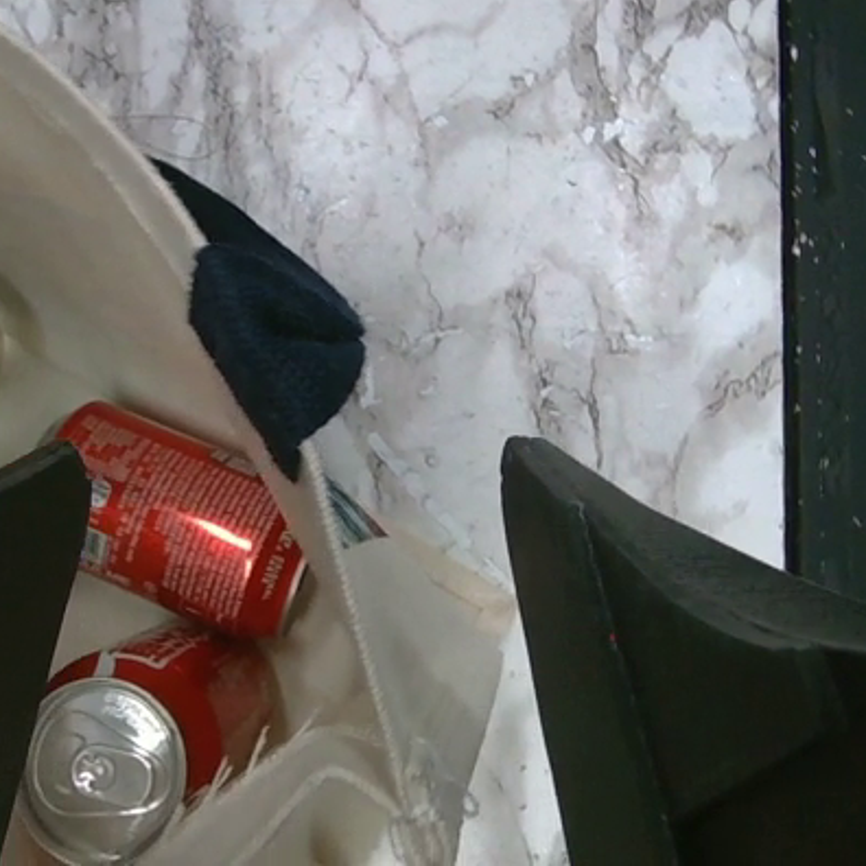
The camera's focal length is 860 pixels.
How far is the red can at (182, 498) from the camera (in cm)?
31.9
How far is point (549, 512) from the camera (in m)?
0.120
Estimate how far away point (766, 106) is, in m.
0.382
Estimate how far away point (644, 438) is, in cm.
36.4
